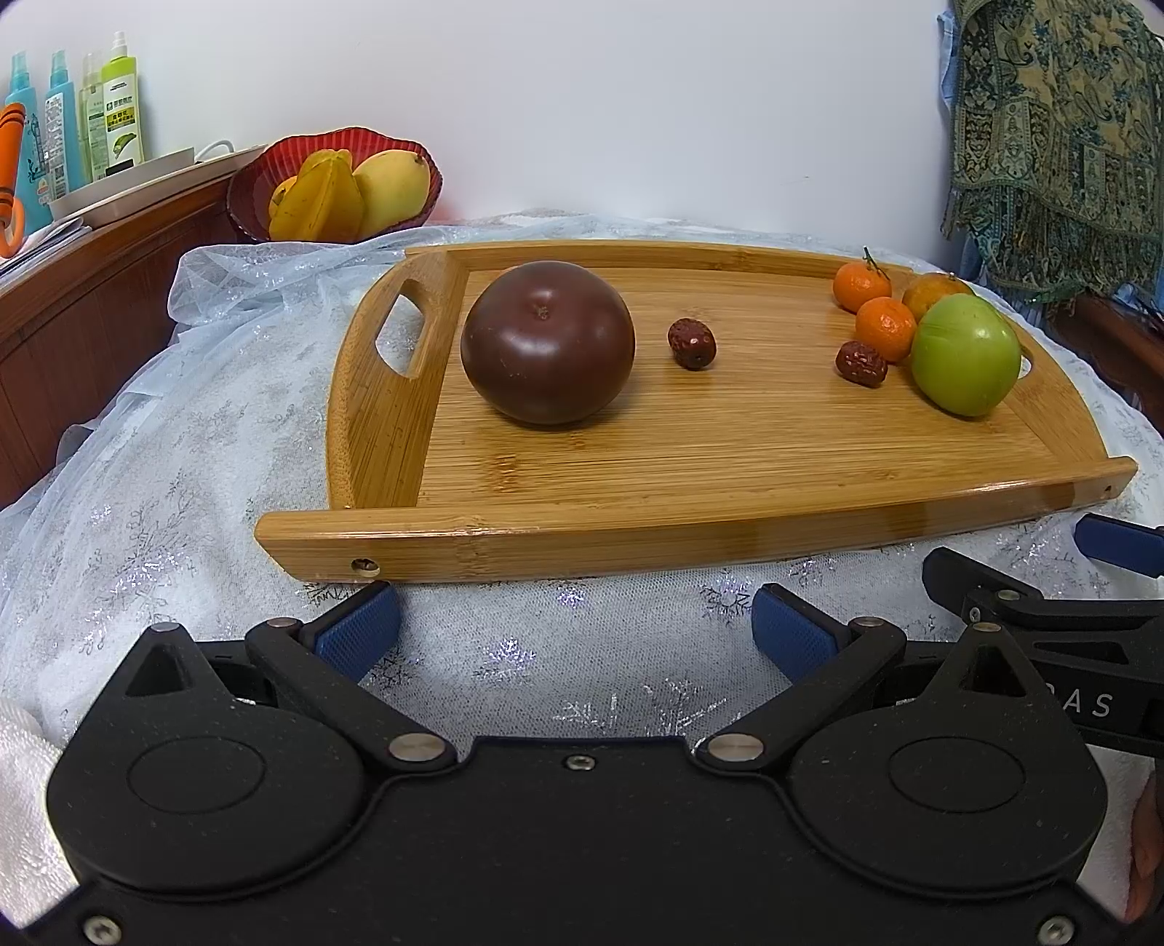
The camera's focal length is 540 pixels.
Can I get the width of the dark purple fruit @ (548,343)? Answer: approx. 6.3 cm
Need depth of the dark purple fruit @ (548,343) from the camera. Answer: approx. 18.0 cm
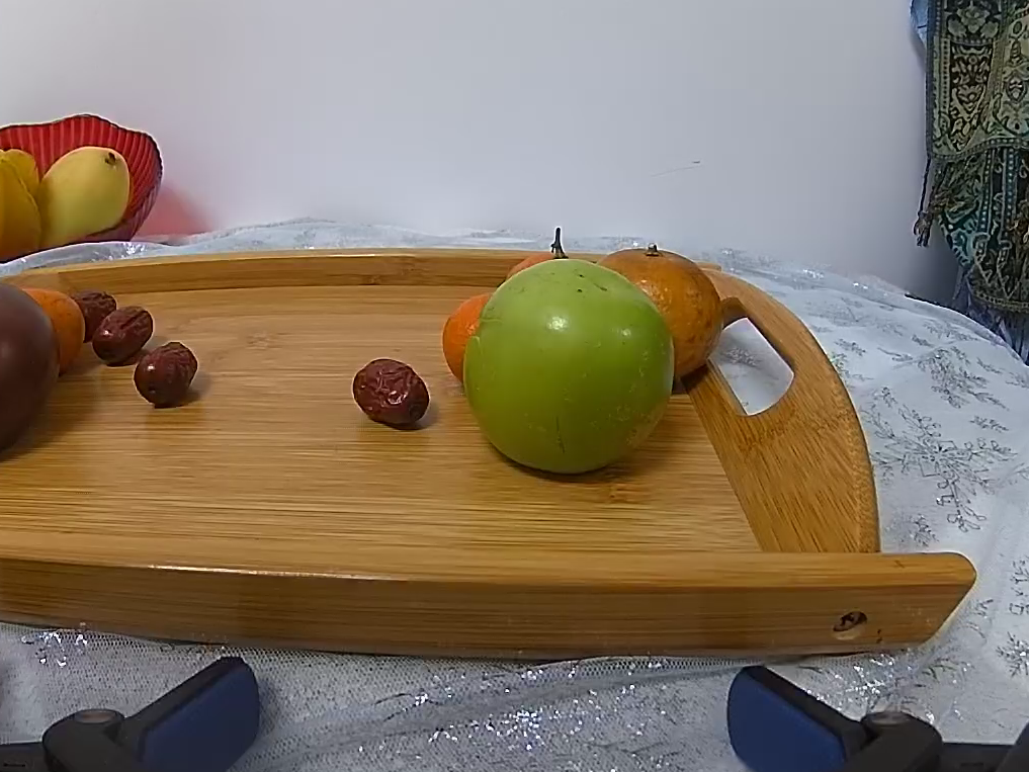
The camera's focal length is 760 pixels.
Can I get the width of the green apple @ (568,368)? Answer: approx. 5.8 cm
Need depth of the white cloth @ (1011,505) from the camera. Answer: approx. 22.6 cm
